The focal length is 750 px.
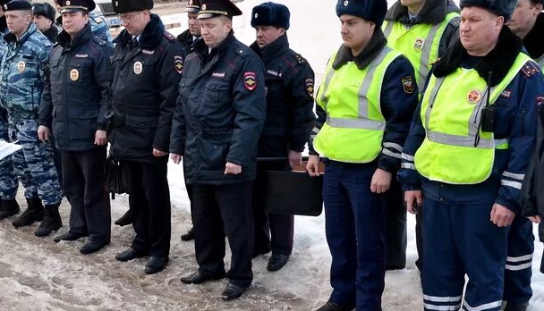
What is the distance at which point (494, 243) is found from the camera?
4.14 metres

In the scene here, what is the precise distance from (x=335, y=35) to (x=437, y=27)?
609 centimetres

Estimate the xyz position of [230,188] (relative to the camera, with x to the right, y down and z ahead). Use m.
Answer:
(-0.29, 0.23, 5.23)

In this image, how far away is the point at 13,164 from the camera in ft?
22.8

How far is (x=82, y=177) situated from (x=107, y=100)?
0.81m

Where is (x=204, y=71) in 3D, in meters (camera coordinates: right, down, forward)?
(-0.47, -0.58, 5.19)

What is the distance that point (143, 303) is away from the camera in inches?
202

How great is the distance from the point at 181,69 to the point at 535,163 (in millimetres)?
2718

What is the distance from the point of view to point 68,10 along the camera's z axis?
5988 millimetres

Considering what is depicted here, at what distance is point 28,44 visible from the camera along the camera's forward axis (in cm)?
652

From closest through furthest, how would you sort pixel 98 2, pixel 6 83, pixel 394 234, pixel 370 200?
1. pixel 370 200
2. pixel 394 234
3. pixel 6 83
4. pixel 98 2

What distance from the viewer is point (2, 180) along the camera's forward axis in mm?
7009

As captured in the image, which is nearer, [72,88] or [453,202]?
[453,202]

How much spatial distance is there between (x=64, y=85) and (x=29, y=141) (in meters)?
0.82

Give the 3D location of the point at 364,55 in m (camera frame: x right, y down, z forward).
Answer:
(0.53, -0.58, 4.54)

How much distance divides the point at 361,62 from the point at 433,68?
478mm

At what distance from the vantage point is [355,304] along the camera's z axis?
493cm

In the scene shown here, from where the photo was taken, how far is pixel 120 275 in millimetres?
5634

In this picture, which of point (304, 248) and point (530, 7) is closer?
point (530, 7)

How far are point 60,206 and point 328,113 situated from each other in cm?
365

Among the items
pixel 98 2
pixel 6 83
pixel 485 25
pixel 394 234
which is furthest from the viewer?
pixel 98 2

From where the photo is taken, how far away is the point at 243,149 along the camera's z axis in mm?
5093
